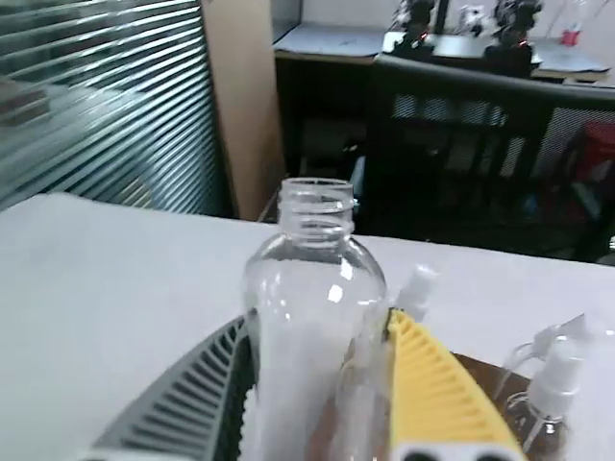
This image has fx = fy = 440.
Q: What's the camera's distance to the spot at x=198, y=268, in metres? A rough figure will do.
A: 0.42
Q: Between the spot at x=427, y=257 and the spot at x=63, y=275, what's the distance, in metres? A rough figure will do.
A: 0.36
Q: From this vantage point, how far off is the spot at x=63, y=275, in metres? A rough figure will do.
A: 0.40
